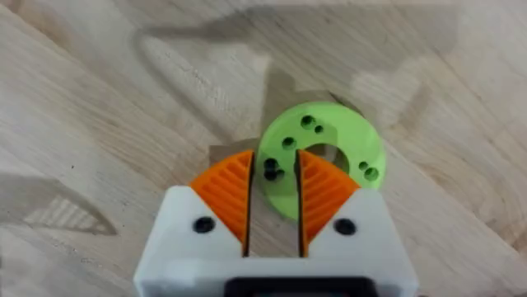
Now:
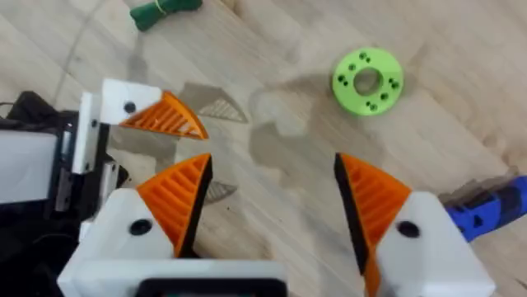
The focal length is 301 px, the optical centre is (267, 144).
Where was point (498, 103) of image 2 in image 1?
out of view
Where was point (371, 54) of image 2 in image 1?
[325, 120]
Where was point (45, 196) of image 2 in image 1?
out of view
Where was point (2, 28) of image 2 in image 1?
out of view
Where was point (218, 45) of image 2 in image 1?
[30, 102]
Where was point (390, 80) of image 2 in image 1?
[362, 164]
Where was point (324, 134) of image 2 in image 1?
[251, 246]
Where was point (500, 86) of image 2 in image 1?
out of view
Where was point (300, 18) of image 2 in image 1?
[185, 46]
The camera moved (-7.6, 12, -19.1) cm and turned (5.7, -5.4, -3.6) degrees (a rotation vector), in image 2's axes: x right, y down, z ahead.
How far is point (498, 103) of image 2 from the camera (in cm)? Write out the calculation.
In image 1: out of view, so can't triangulate
Depth by eye ≈ 39.6 cm
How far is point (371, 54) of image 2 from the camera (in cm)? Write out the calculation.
In image 1: (325, 120)
Lens distortion: small
Corrected for the turn = (325, 120) rotated by (-5.7, 5.4, 3.6) degrees = (355, 154)
Shift in y = 154 − 54 = 100 px
Pixels from centre = 154 − 144 = 10 px
Depth = (focal length × move down − pixels from centre × move ahead) / shift = (301 × 12 − 10 × (-19.1)) / 100 = (3612 − (-191)) / 100 = 3803 / 100 = 38.0 cm
